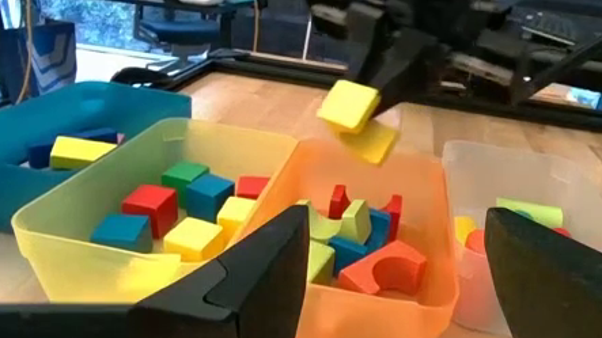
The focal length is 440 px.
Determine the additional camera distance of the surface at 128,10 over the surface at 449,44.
118.2 inches more distance.

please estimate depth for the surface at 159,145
It's 16.0 inches away.

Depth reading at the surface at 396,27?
Roughly 12.4 inches.

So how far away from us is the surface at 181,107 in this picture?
It's 18.6 inches away.

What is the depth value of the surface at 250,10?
Close to 98.6 inches.

